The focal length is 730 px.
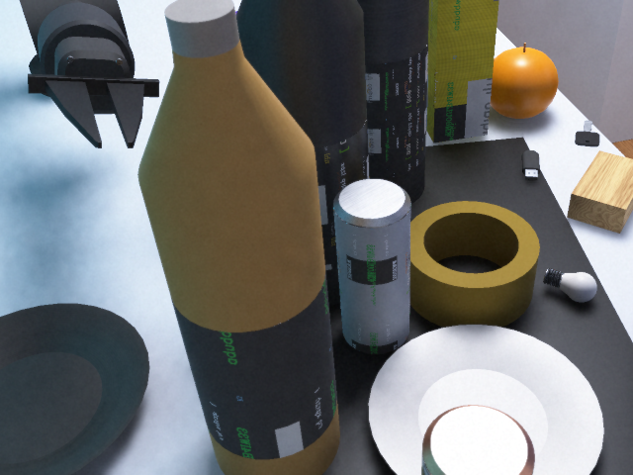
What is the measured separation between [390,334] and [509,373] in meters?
0.092

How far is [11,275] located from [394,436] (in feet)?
1.268

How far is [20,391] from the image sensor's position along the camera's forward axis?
562 millimetres

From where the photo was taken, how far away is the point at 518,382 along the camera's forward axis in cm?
53.0

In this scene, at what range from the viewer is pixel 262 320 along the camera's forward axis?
38.0 cm

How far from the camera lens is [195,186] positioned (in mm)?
332

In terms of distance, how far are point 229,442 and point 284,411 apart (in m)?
0.050

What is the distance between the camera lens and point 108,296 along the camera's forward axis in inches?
25.27

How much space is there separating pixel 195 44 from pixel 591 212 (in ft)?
1.520

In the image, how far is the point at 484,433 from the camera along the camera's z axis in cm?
34.9

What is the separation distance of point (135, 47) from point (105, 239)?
0.423 m

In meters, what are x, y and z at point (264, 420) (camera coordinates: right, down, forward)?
(-0.030, 0.107, 0.431)

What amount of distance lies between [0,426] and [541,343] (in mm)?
400

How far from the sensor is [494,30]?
717mm

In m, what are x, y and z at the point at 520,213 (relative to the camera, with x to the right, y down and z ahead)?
(0.193, -0.023, 0.686)

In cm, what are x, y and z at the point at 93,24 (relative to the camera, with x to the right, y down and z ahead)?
(-17.5, -16.7, 58.4)

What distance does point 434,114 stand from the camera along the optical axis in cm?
76.7

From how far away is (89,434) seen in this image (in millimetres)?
520
